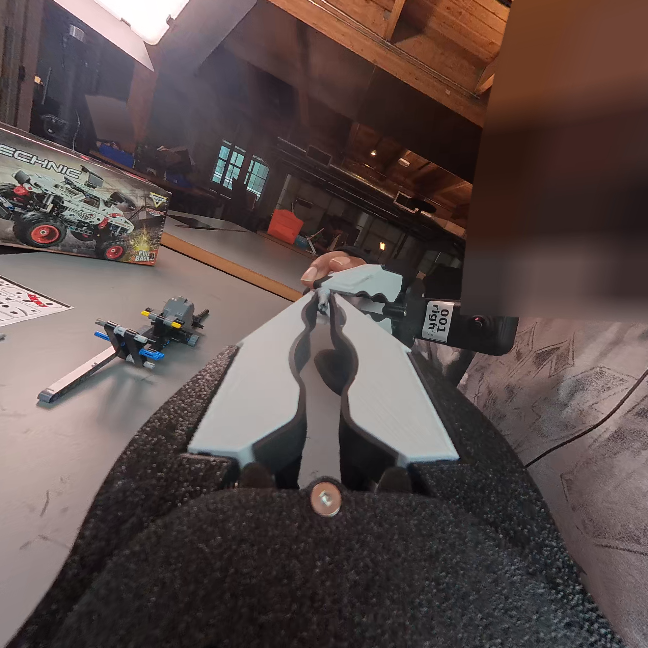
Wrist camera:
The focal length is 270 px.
**Question:** Judging from the image, how far is the spot at pixel x=447, y=77 from the spot at pixel x=402, y=54? I need it in metres. Reply in plain English.
**Answer:** About 0.60 m apart.

**Question:** Judging from the image, how far is the spot at pixel x=51, y=318 from the spot at pixel x=437, y=95? I need it in metres. Reply in plain English.
**Answer:** About 4.42 m apart.

**Question:** Judging from the image, how far is the spot at pixel x=263, y=160 from the spot at pixel x=639, y=543? I need it in metres. Reply in plain English.
**Answer:** About 5.30 m apart.

**Question:** At what distance from the camera does the spot at pixel x=263, y=160 appear? I need it in metres. Reply in plain English.
**Answer:** That's 4.48 m.

**Question:** In this picture, how far from the camera is the spot at pixel x=437, y=95? I need it in metres. Reply in plain English.
**Answer:** The camera is 3.30 m from the spot at pixel x=437, y=95.

